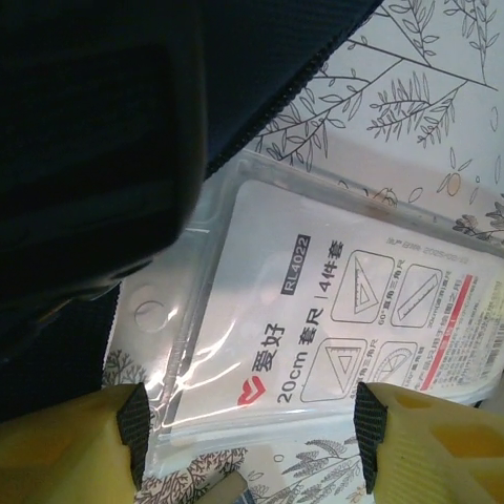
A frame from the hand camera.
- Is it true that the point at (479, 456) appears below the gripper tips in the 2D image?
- yes
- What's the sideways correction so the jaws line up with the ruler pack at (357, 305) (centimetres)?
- 3.6 centimetres right
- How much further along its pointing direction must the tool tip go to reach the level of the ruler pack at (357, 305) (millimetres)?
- 47 millimetres
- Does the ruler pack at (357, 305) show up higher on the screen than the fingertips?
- yes
